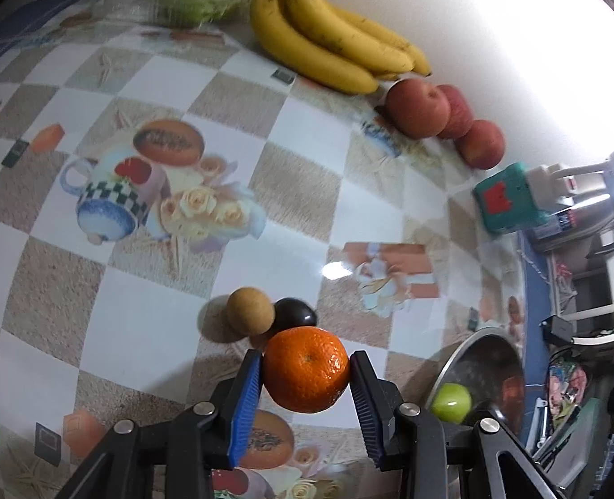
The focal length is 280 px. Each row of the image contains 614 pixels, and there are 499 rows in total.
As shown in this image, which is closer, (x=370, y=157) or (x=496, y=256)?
(x=370, y=157)

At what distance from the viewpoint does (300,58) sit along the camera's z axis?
22.3cm

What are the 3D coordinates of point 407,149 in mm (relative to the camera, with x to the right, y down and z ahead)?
(109, -113, 275)

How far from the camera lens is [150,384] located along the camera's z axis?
0.119m

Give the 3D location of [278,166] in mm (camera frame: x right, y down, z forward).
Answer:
(-21, -61, 194)

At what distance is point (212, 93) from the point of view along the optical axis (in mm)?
189

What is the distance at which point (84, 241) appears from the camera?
0.124 metres

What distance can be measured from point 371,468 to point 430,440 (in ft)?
0.504

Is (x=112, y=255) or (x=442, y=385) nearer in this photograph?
(x=112, y=255)

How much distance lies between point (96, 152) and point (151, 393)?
159 millimetres

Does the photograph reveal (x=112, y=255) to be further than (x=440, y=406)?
No

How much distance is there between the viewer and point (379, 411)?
0.223 feet

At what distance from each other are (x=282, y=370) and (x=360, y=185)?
0.169m

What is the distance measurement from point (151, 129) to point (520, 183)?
0.387 m

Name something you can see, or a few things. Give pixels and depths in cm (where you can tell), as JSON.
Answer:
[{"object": "tan round fruit", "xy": [250, 311], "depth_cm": 13.5}, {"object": "small dark fruit", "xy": [296, 313], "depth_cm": 14.8}, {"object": "bananas", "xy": [325, 46]}, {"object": "mandarin", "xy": [306, 369], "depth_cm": 10.0}, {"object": "table", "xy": [128, 328], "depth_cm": 12.3}]

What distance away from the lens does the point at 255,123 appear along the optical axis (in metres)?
0.197

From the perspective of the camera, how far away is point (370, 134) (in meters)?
0.253

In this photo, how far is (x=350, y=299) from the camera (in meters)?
0.189
